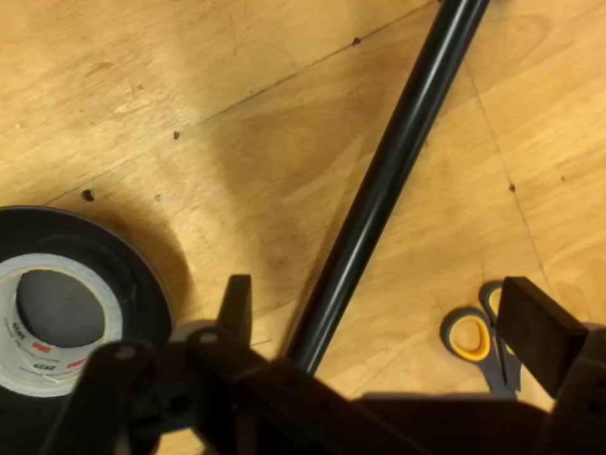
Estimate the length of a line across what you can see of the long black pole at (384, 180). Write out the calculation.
True span ≈ 2.7 cm
Endpoints: (367, 172), (402, 188)
Apparent span = √((402 - 367)² + (188 - 172)²) = 38 px
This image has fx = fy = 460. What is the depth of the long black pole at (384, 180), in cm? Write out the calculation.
Distance = focal length × true span / apparent span = 460 × 2.7 / 38 = 32.7 cm
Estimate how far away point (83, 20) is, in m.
0.310
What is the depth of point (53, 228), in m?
0.315
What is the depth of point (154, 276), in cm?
29.9
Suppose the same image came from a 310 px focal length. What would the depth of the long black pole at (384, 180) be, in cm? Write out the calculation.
Distance = focal length × true span / apparent span = 310 × 2.7 / 38 = 22.0 cm
